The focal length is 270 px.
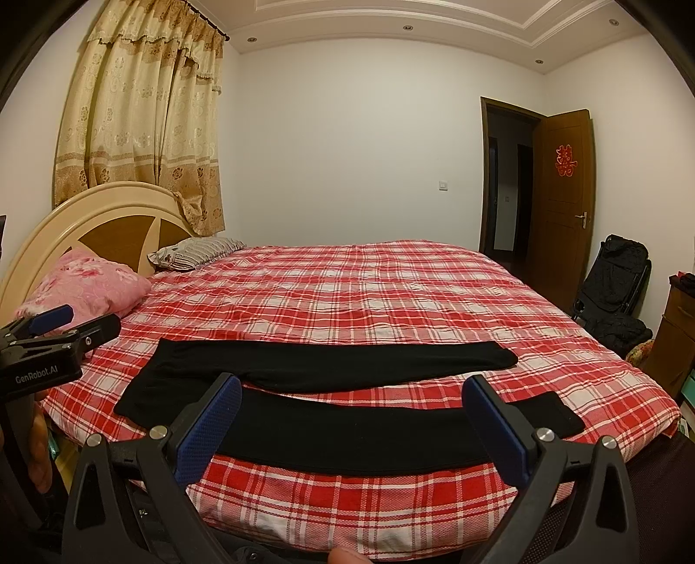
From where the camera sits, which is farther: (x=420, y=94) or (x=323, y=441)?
(x=420, y=94)

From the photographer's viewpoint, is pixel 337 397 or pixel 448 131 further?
pixel 448 131

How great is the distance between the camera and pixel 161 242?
4.217 feet

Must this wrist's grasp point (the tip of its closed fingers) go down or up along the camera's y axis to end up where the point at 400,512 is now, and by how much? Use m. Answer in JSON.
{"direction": "down", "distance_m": 0.231}

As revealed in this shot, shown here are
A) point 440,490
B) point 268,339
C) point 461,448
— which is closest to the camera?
point 440,490

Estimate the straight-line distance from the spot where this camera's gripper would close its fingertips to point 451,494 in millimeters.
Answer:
278

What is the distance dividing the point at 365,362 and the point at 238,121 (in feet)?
8.94

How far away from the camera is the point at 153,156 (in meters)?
1.12

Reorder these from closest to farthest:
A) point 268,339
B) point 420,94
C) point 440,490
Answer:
1. point 440,490
2. point 268,339
3. point 420,94

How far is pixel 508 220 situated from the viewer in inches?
148.15

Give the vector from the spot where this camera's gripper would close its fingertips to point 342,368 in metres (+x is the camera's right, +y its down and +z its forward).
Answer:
(-0.017, 0.106, 0.403)

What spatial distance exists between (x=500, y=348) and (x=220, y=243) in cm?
159.5

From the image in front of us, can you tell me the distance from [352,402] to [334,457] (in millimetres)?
120

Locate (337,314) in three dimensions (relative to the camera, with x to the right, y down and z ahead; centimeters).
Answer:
(-3.7, 4.7, 77.7)

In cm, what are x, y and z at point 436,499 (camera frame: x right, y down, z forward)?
(10.9, 25.5, 25.4)

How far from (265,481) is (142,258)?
1.41m

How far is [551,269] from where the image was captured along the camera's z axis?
2.25 metres

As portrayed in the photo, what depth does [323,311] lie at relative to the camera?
0.80 m

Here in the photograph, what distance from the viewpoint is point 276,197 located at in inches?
94.46

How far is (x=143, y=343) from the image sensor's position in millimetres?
578

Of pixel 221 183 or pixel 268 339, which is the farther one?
pixel 221 183

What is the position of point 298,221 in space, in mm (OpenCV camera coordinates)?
(-499, -750, 2484)

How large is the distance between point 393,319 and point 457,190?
7.114 feet

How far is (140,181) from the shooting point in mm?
1087

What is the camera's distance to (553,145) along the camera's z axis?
1830 mm

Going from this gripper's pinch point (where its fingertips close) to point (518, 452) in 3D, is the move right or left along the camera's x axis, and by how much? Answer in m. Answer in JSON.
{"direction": "right", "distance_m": 0.054}

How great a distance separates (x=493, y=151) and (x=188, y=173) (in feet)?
13.73
